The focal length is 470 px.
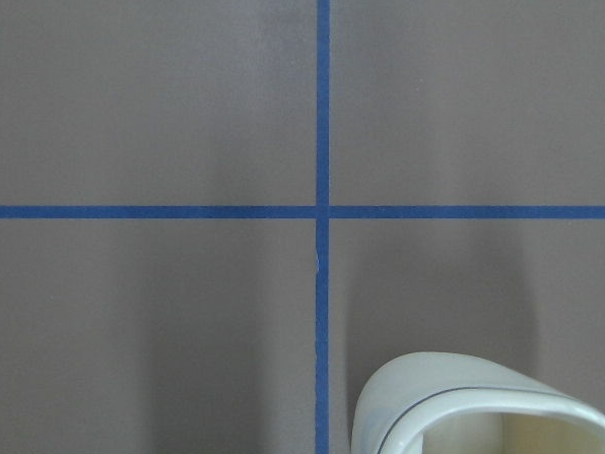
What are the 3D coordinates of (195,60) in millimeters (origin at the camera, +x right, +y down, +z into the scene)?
(-86, -133, 373)

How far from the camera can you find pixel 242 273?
1.186 ft

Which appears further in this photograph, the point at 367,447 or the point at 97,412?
the point at 97,412

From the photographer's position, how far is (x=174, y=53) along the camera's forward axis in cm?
37.4

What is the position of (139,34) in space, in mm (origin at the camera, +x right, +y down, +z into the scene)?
(-132, -156, 375)

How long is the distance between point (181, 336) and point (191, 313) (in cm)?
1.9

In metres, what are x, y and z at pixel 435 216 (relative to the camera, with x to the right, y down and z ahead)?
(0.103, -0.008, 0.362)

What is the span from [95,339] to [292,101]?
0.787 feet

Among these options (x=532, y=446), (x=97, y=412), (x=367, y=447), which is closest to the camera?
(x=367, y=447)

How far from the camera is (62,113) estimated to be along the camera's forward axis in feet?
1.221

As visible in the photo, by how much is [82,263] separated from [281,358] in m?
0.171

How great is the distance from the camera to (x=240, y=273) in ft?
1.186

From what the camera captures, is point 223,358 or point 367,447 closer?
point 367,447

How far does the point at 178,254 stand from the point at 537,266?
275mm

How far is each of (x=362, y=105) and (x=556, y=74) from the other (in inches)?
6.05

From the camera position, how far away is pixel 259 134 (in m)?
0.368

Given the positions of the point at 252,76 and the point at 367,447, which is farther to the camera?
the point at 252,76

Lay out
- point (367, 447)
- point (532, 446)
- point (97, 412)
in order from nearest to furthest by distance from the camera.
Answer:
point (367, 447) → point (532, 446) → point (97, 412)

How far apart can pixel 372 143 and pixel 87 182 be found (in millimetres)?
226

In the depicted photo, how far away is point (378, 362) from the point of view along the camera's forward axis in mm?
356

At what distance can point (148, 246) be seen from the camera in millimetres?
364

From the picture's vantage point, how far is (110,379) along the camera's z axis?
1.176 ft

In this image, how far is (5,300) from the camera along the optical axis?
0.364 meters
